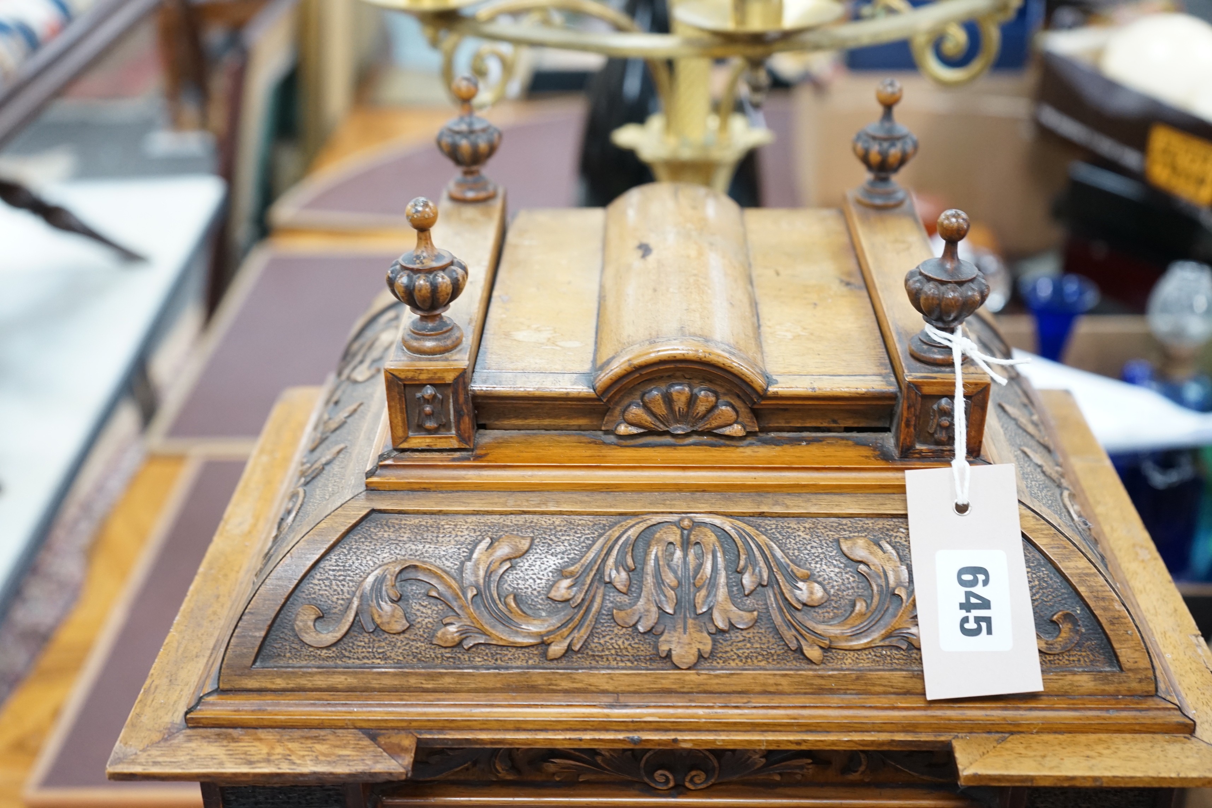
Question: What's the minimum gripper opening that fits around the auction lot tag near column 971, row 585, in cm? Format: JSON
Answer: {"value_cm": 4.8}

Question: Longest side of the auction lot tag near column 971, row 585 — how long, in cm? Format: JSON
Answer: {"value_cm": 10.0}

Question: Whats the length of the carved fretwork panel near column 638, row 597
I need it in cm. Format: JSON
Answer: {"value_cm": 35.6}

